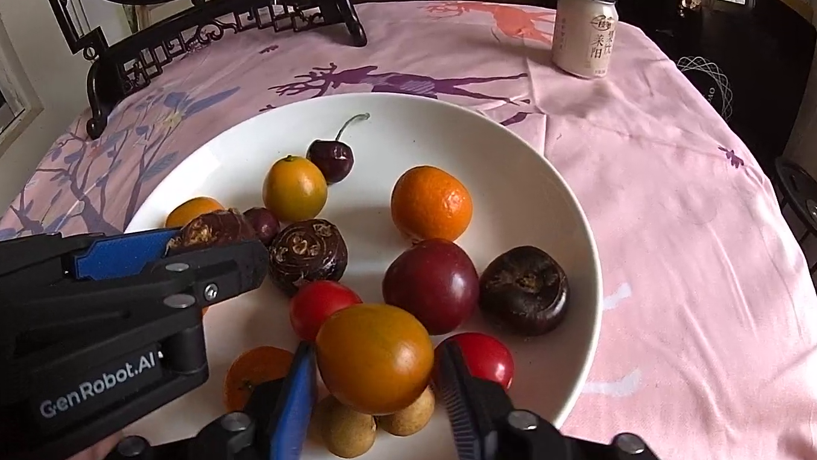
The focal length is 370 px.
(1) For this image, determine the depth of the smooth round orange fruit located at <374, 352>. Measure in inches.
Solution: about 4.0 in
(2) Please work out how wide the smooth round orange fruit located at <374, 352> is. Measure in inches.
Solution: about 1.4 in
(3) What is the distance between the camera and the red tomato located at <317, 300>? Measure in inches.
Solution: about 5.8 in
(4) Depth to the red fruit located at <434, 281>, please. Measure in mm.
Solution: about 141 mm
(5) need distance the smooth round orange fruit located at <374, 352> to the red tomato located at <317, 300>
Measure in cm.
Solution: about 5.2 cm
